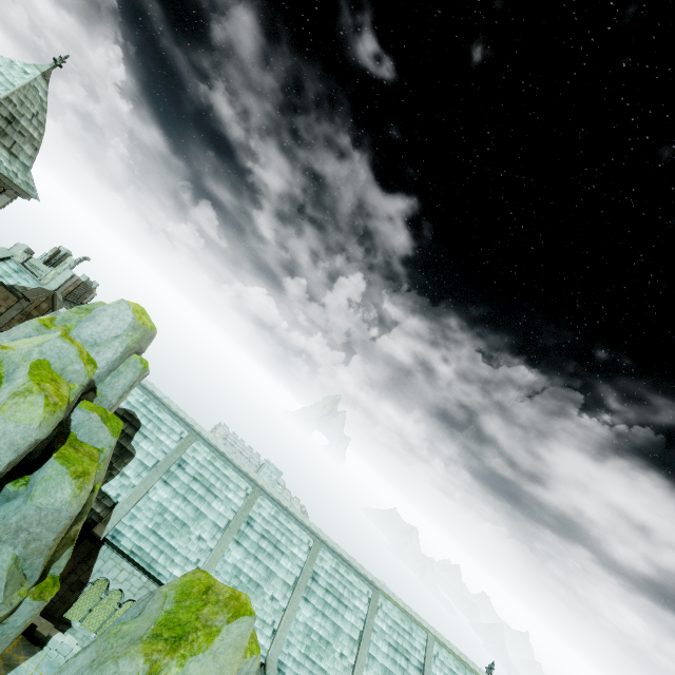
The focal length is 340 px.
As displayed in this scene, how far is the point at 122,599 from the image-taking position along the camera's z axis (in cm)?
1794

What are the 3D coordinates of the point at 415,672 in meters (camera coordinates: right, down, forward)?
(5.49, 23.73, 23.92)

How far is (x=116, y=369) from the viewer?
47.3ft

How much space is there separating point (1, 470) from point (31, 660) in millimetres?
11515

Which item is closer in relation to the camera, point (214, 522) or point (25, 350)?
point (25, 350)

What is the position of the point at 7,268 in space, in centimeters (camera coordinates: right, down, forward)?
(-2547, -534, 2608)

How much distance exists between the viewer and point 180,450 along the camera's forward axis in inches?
885

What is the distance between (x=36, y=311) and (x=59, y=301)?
1.69 meters

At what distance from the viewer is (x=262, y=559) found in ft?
72.1

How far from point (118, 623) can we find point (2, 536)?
4.61 meters

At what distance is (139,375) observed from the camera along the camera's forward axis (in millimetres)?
14953

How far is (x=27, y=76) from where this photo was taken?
16500 millimetres

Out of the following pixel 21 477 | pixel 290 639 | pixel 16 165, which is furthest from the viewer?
pixel 290 639

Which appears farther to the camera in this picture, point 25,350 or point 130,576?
point 130,576

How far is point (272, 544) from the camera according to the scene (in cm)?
2288

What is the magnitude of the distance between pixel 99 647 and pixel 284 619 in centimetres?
1411

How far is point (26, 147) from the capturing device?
17.6 metres

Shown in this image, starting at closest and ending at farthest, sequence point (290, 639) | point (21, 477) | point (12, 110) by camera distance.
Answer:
point (21, 477) → point (12, 110) → point (290, 639)

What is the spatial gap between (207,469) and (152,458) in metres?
3.54

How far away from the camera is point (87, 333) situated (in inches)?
555

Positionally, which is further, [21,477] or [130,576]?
[130,576]

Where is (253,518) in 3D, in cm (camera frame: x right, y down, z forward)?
(-573, 1236, 2306)

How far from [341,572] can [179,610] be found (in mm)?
17258
